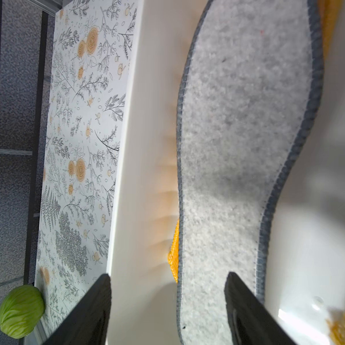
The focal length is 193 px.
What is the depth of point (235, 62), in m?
0.12
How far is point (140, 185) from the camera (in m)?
0.15
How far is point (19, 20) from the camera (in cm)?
43.3
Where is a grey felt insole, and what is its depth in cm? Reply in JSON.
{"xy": [239, 149], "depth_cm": 11.5}
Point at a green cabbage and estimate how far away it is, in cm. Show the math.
Location: (20, 310)
Edges: (3, 299), (38, 321)
Apparent span = sqrt((38 - 3)^2 + (321 - 299)^2) = 41 px
Real span: about 9.2 cm
Distance from the camera = focal length * real span / apparent span = 193 * 9.2 / 41 = 43.3 cm
